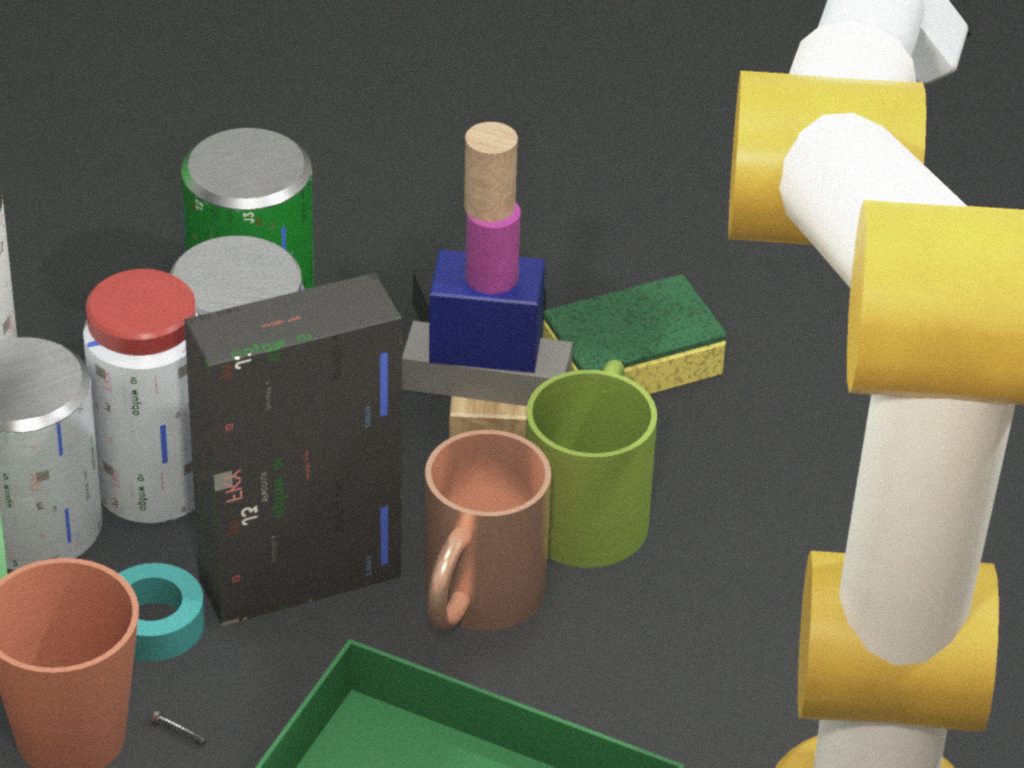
**Question:** In the actual world, the sponge located at (643,333) is how far from the cylinder located at (490,171) in feet? Reply in plain English.
**Answer:** It's about 0.6 ft.

**Question:** In this image, is the box located at (296,446) over 10 ft away from the camera? True or false?
**Answer:** False.

**Question:** Please report the distance between the lens and the sponge located at (643,333). In feet, please. Reply in plain English.
**Answer:** Estimated at 5.9 ft.

**Question:** How far off is the surface at (614,94) from whoever took this picture in feet? Reply in plain English.
**Answer:** It's about 6.7 ft away.

**Question:** how far away is the surface at (34,489) from the box located at (296,446)
In feet, please. Reply in plain English.
**Answer:** I'd say 0.5 ft.

